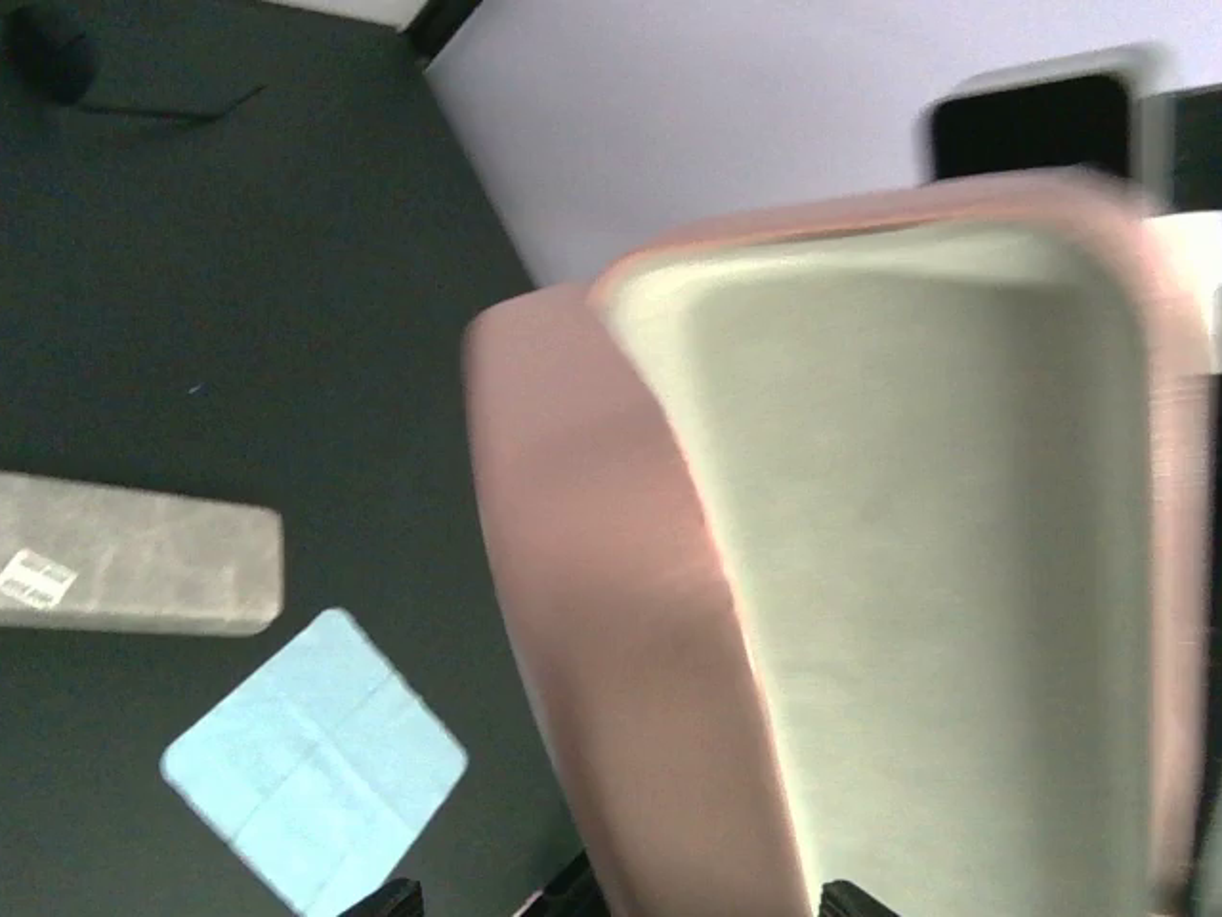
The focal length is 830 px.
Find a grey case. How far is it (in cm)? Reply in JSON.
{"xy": [48, 553], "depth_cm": 38.7}
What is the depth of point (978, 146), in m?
0.169
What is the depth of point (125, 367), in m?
0.483
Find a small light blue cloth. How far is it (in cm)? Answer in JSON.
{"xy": [317, 765], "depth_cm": 47.1}
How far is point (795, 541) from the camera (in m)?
0.116
